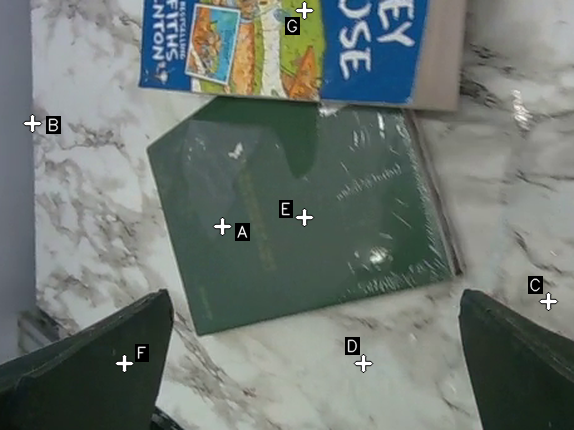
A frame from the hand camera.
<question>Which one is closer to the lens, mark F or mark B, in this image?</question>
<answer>Mark F.</answer>
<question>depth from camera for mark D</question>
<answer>28.6 cm.</answer>
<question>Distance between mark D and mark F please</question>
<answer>19.5 cm.</answer>
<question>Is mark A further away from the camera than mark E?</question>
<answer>Yep.</answer>
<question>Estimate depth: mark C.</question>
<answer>21.0 cm.</answer>
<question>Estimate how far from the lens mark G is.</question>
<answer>23.0 cm.</answer>
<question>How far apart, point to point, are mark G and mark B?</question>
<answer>47.0 cm.</answer>
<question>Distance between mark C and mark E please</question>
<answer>13.6 cm.</answer>
